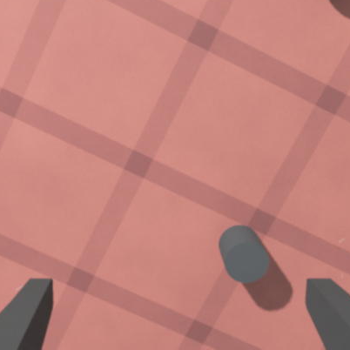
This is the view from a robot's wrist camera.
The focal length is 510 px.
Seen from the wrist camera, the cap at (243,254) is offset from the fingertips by three centimetres right.
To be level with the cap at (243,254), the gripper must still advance four centimetres.
